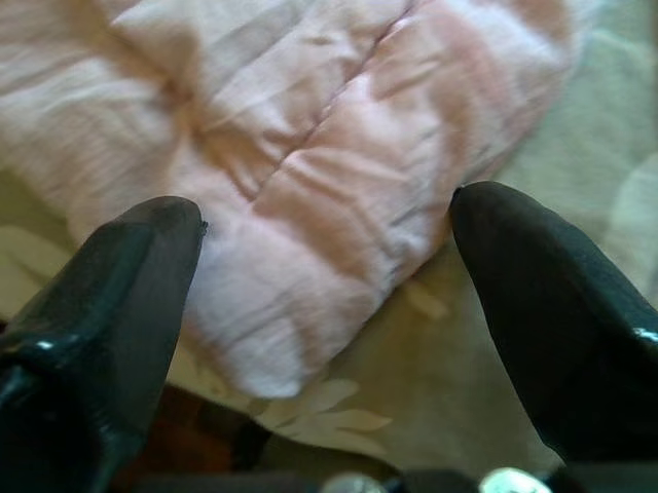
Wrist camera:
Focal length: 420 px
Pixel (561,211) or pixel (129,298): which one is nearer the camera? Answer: Pixel (129,298)
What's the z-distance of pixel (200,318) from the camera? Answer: 9.8 centimetres
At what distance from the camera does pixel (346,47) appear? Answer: 9.8 centimetres
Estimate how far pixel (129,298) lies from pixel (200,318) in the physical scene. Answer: 3.7 centimetres
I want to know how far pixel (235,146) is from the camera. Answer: 9.9 centimetres
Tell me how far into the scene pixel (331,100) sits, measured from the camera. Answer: 10.0 centimetres
